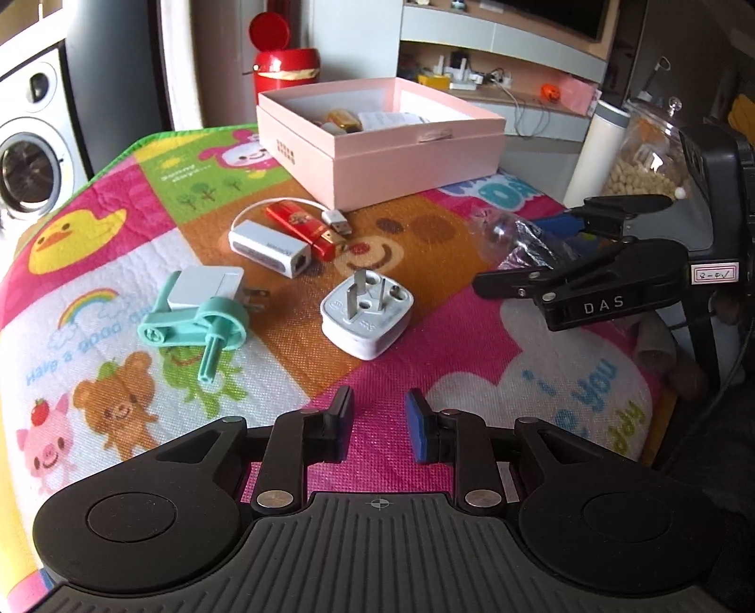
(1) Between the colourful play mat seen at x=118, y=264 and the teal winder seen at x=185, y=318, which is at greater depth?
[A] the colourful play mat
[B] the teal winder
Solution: [A] the colourful play mat
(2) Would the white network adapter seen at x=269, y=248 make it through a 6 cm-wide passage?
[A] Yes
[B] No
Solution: [A] Yes
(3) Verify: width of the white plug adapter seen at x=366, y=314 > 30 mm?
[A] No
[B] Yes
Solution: [B] Yes
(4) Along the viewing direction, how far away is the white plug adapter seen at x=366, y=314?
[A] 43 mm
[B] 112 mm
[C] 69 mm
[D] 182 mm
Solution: [D] 182 mm
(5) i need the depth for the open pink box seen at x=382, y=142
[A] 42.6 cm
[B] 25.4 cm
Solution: [B] 25.4 cm
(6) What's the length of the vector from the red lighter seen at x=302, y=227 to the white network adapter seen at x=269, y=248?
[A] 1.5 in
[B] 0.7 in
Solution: [A] 1.5 in
